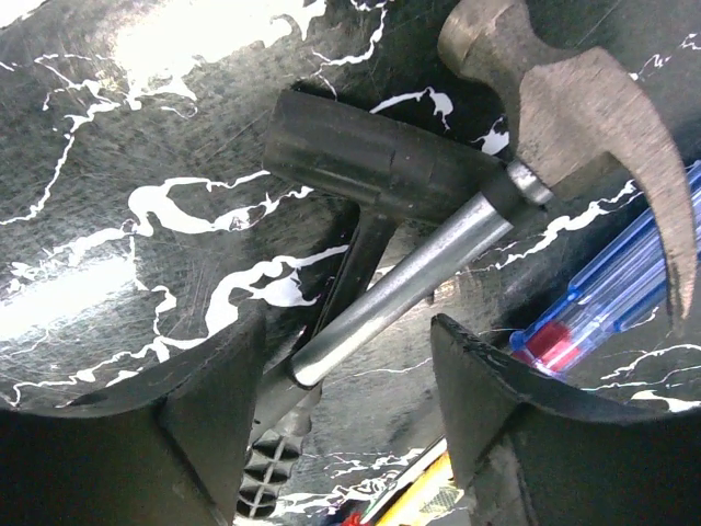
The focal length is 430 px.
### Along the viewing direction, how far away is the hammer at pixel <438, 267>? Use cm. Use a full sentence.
The distance from the camera to the hammer at pixel <438, 267> is 10.0 centimetres.

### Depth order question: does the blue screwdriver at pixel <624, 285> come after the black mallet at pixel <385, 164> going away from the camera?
yes

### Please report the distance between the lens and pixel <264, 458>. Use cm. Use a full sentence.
The distance from the camera to pixel <264, 458> is 15.4 centimetres.

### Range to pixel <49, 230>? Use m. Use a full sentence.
Looking through the camera, pixel <49, 230> is about 0.139 metres away.

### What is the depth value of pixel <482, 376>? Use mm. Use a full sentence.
The depth of pixel <482, 376> is 94 millimetres.

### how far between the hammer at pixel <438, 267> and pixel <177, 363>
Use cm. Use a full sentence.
The distance separating the hammer at pixel <438, 267> and pixel <177, 363> is roughly 6.3 centimetres.

